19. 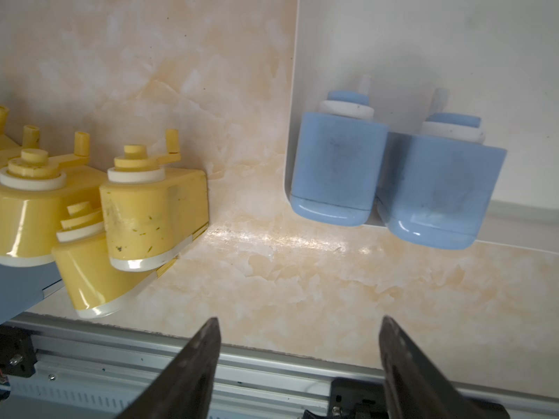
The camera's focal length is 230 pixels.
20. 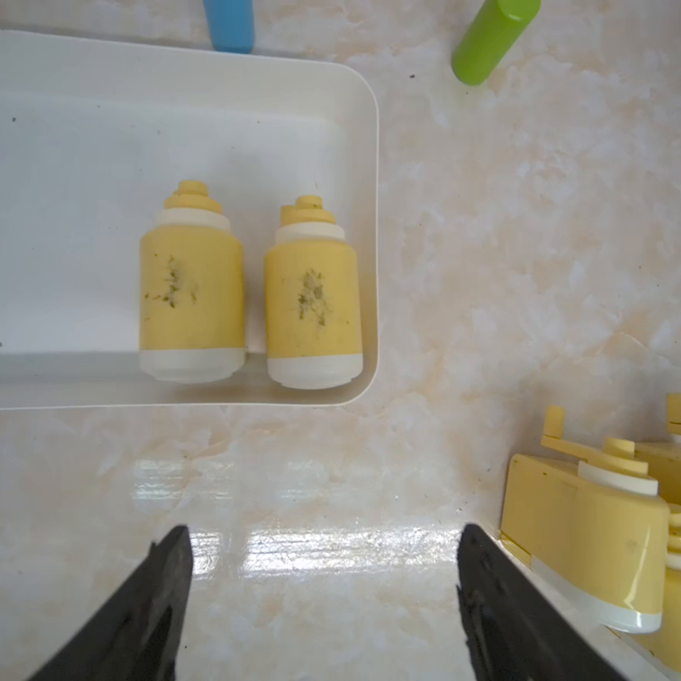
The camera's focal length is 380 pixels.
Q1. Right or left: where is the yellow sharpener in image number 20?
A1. Right.

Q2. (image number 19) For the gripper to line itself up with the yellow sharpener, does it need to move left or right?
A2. Left.

